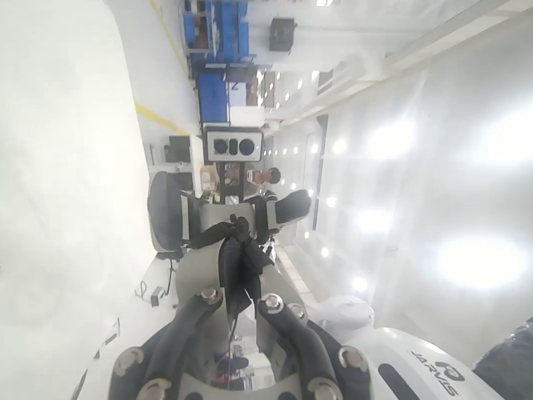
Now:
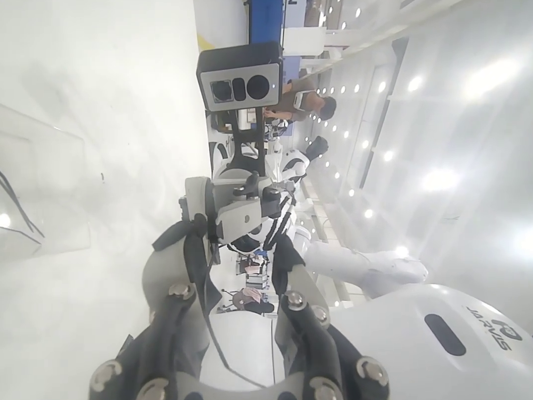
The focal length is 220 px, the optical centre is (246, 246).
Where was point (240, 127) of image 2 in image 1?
moved
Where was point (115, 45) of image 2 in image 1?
[35, 134]
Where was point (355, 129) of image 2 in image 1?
[300, 181]
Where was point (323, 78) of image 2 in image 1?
[267, 143]
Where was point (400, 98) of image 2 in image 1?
[330, 157]
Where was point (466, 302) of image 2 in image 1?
[410, 346]
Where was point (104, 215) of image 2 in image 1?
[3, 310]
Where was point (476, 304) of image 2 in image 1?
[419, 346]
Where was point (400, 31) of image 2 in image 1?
[321, 109]
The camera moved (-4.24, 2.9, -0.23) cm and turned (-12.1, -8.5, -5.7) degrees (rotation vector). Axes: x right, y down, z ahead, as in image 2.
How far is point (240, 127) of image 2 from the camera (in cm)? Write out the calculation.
Match in image 1: it moved, so can't triangulate
Depth by eye ≈ 23.6 cm
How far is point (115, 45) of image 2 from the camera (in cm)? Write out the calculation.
Match in image 1: (35, 134)
Lens distortion: small
Corrected for the turn = (35, 134) rotated by (12.1, 8.5, 5.7) degrees = (80, 67)
Parallax in x = 80 - 115 = -35 px
Pixels from centre = 80 - 246 = -166 px
Depth = (focal length * move right - pixels from centre * move ahead) / parallax = (220 * (-4.24) - (-166) * (-0.23)) / (-35) = (-932.8 - 38.18) / (-35) = -970.98 / (-35) = 27.7 cm
